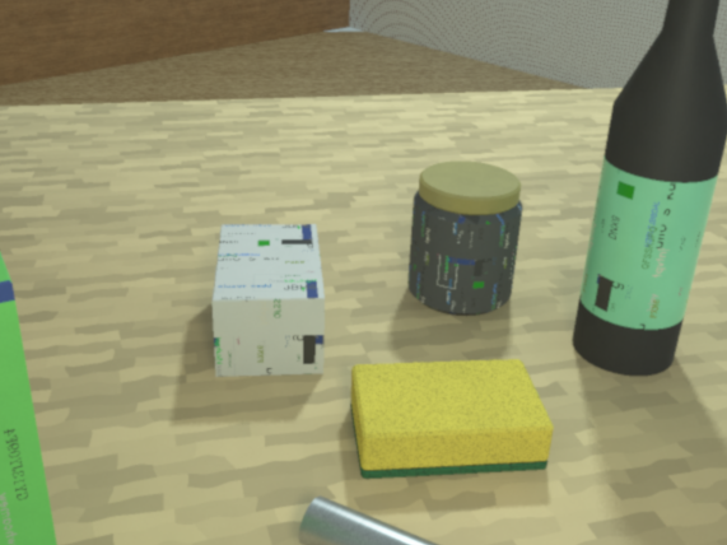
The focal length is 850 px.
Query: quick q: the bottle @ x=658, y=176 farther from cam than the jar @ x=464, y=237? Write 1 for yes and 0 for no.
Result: 0
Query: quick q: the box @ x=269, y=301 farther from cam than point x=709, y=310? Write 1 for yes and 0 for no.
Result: 0
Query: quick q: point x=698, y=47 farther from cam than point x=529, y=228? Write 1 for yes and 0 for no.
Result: 0
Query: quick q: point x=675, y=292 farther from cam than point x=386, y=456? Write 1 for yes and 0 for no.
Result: 1
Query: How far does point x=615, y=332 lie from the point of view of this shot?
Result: About 23.6 in from the camera.
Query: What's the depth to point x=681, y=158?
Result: That's 20.9 in.
